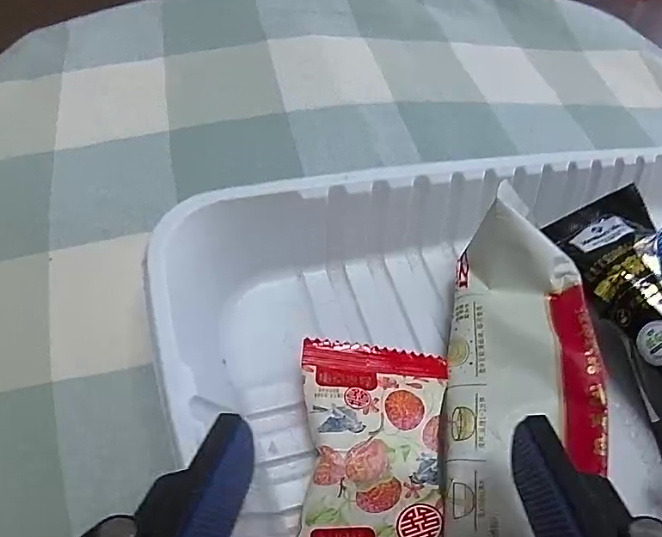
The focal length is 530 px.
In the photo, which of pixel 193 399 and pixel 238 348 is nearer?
pixel 193 399

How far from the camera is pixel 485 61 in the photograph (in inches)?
11.34

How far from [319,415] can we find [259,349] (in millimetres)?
36

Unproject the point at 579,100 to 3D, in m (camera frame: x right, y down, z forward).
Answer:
(0.149, -0.104, 0.287)

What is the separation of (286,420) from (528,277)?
3.59 inches

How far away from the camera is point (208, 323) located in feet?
0.54

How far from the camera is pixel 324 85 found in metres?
0.25

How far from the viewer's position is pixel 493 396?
0.15 meters

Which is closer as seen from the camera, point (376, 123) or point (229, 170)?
point (229, 170)

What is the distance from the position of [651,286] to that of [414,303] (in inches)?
3.53

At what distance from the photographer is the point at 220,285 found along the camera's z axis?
0.17 m

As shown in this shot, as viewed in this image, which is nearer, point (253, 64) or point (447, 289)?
point (447, 289)

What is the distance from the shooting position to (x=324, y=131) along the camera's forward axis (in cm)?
23.8

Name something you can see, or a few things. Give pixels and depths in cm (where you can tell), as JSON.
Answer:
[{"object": "long white-and-red packet", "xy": [510, 429]}, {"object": "green-and-white checked cloth", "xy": [54, 154], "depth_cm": 21.3}, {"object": "small red-and-white fruit-print sachet", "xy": [372, 459], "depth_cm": 14.5}, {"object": "white plastic tray", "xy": [192, 291], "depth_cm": 16.0}]

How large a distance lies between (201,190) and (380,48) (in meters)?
0.14

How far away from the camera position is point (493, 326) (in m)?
0.16

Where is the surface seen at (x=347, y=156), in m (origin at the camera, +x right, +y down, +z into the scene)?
(0.007, -0.050, 0.232)

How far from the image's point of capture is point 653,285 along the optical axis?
170mm
